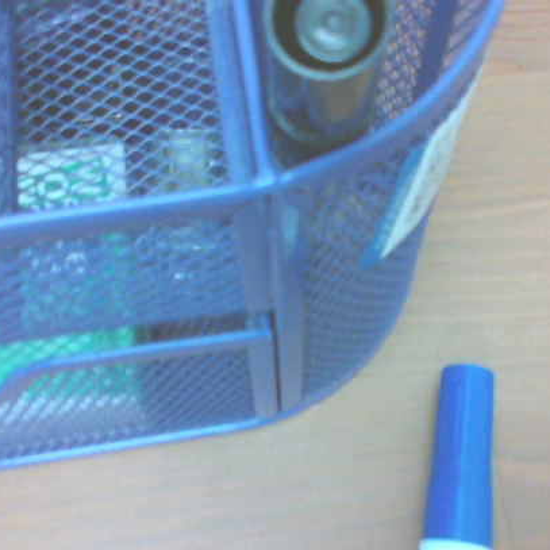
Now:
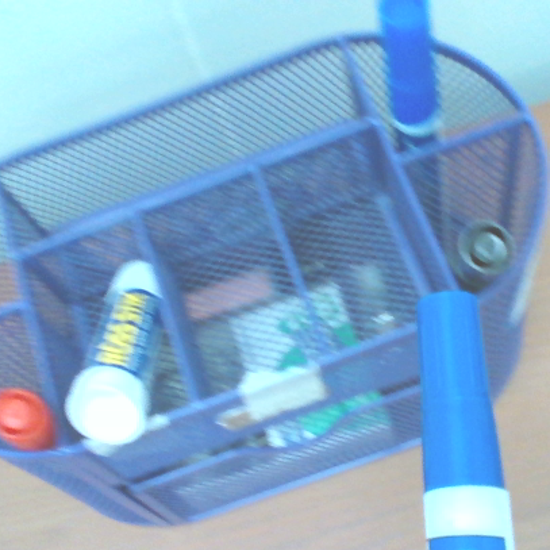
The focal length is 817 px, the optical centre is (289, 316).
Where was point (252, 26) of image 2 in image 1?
out of view
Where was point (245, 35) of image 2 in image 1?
out of view
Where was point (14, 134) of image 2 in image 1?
out of view
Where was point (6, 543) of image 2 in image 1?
out of view
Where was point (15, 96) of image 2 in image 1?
out of view
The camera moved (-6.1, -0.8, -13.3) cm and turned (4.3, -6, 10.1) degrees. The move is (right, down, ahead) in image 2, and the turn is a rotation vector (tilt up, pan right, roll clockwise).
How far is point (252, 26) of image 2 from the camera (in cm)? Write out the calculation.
Match in image 1: out of view, so can't triangulate
Depth by eye ~ 35.0 cm
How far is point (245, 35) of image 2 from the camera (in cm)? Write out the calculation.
Match in image 1: out of view, so can't triangulate
Depth by eye ~ 35.4 cm
